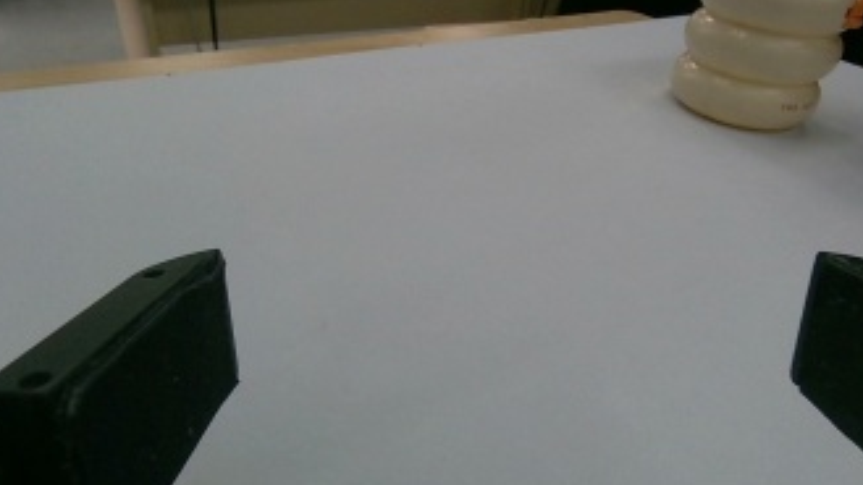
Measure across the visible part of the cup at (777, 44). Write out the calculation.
True span ≈ 9.6 cm
Edges: (691, 17), (834, 62)
Apparent span = sqrt((834 - 691)^2 + (62 - 17)^2) = 150 px
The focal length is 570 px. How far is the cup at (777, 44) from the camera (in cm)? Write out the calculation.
Distance = focal length * true span / apparent span = 570 * 9.6 / 150 = 36.5 cm
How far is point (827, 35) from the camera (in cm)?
35.9
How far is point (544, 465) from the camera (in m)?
0.17
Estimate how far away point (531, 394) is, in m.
0.19
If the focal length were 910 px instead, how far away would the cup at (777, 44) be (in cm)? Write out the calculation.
Distance = focal length * true span / apparent span = 910 * 9.6 / 150 = 58.2 cm
